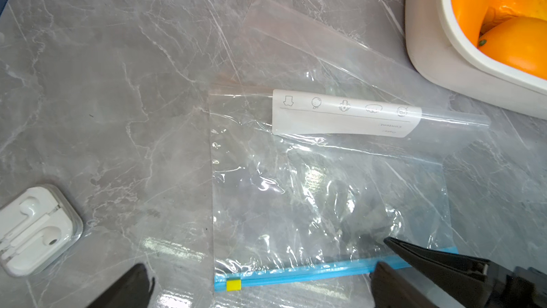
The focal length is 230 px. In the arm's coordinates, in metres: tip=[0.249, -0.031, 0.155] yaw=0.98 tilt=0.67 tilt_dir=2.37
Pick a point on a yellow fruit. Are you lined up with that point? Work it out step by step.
Yellow fruit: pixel (527, 43)
Going straight down, the gripper lands at: (242, 226)
Gap right in the image ≈ 0.281 m
Gap up in the image ≈ 0.166 m
Image right, in the arm's axes = (cos(yaw), sin(yaw)) = (cos(0.98), sin(0.98)) = (0.557, 0.830)
Image up, in the arm's axes = (-sin(yaw), cos(yaw)) = (-0.830, 0.557)
Move = gap right · image right + gap up · image up = 0.281 · (0.557, 0.830) + 0.166 · (-0.830, 0.557) = (0.019, 0.326) m
New position = tip + move = (0.249, -0.031) + (0.019, 0.326) = (0.268, 0.295) m
Length of the move = √(0.019² + 0.326²) = 0.327 m
Lined up (within 0.02 m)? 0.327 ≥ 0.02, so no
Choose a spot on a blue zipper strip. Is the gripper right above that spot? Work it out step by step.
Blue zipper strip: pixel (304, 273)
Going straight down, the gripper lands at: (242, 226)
Gap right in the image ≈ 0.064 m
Gap up in the image ≈ -0.045 m
Image right, in the arm's axes = (cos(yaw), sin(yaw)) = (cos(0.98), sin(0.98)) = (0.557, 0.830)
Image up, in the arm's axes = (-sin(yaw), cos(yaw)) = (-0.830, 0.557)
Move = gap right · image right + gap up · image up = 0.064 · (0.557, 0.830) + (-0.045) · (-0.830, 0.557) = (0.073, 0.028) m
New position = tip + move = (0.249, -0.031) + (0.073, 0.028) = (0.322, -0.003) m
Length of the move = √(0.073² + 0.028²) = 0.078 m
Lined up (within 0.02 m)? 0.078 ≥ 0.02, so no
